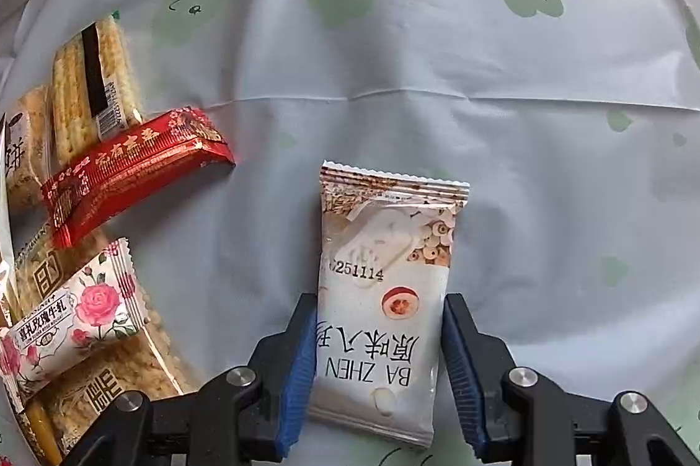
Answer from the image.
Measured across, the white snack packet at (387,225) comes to 4cm.
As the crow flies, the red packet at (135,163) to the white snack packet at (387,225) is 9cm.
